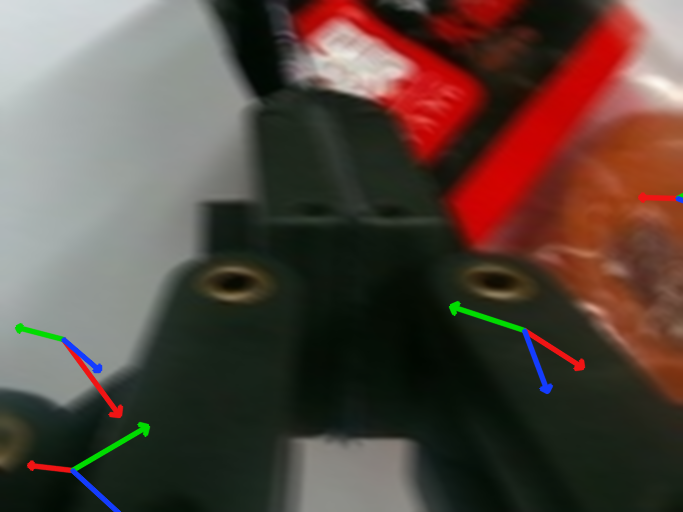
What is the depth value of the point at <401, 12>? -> 13 cm.
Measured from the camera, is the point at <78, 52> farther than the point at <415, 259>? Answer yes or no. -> Yes.
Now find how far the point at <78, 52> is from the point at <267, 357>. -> 11 cm.
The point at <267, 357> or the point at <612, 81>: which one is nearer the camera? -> The point at <267, 357>.
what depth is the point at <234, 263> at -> 8 cm.
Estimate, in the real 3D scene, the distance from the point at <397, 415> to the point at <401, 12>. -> 7 cm.
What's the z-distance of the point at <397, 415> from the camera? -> 9 cm.
